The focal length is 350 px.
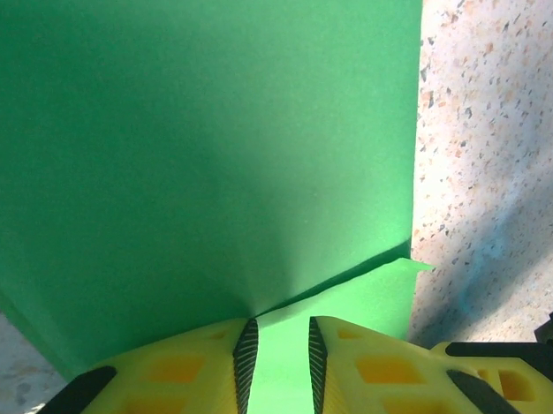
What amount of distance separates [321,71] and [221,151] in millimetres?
29

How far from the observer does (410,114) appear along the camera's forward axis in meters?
0.096

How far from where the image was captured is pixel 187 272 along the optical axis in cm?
7.6

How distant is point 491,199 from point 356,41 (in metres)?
0.104

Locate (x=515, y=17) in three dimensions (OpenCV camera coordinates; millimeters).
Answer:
(74, -59, 106)

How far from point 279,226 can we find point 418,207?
5.6cm

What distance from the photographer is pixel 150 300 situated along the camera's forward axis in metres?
0.074

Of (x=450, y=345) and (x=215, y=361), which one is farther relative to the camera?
(x=450, y=345)

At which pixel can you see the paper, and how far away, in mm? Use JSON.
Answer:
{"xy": [204, 154], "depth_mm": 68}

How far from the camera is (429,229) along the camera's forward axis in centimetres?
12.5

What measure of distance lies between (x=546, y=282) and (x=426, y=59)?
226mm

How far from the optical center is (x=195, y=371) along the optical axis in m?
0.065

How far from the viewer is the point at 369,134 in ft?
0.296

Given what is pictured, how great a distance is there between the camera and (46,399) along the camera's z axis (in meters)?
0.068

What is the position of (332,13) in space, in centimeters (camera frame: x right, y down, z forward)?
(1.2, -4.1, 7.1)

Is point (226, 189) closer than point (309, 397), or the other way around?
point (226, 189)

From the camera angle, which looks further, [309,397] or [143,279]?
[309,397]

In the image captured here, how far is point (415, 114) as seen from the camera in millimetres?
97
